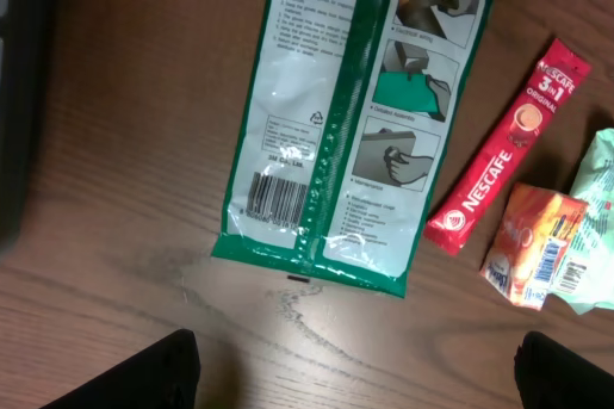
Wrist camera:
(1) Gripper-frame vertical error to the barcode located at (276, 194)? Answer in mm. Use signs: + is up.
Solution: -28
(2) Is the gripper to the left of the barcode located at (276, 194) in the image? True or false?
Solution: false
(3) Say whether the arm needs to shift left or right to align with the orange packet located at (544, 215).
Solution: right
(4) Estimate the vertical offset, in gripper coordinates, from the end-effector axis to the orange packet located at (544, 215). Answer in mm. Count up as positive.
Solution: -30
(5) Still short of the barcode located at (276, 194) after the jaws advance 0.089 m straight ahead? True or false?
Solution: true
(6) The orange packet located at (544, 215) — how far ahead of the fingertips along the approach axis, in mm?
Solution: 138
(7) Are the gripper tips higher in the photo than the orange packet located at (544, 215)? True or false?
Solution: false
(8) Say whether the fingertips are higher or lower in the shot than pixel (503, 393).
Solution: higher
